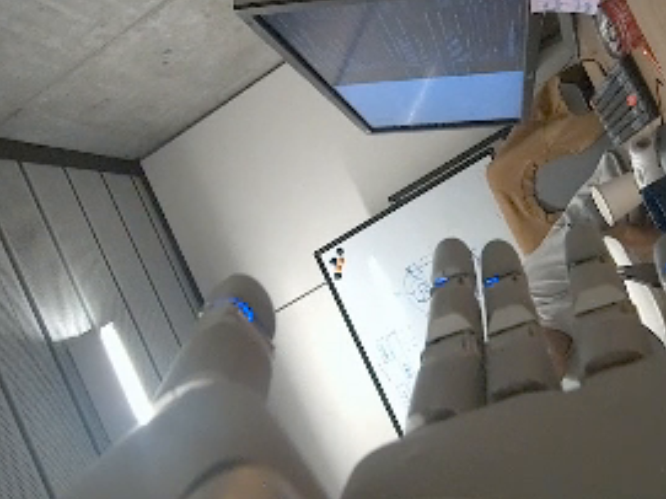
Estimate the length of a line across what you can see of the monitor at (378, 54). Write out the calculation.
Real size ≈ 36.6 cm
Edges: (291, 65), (540, 35)
Size in pixels = √((540 − 291)² + (65 − 35)²) = 251 px
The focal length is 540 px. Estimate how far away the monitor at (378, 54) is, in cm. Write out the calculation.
Depth = focal length × real size ÷ size in pixels = 540 × 36.6 ÷ 251 = 78.7 cm
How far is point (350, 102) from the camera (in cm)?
103.5
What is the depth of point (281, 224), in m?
2.451
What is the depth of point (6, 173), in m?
1.820
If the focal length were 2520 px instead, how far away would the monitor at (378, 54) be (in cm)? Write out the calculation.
Depth = focal length × real size ÷ size in pixels = 2520 × 36.6 ÷ 251 = 367.5 cm
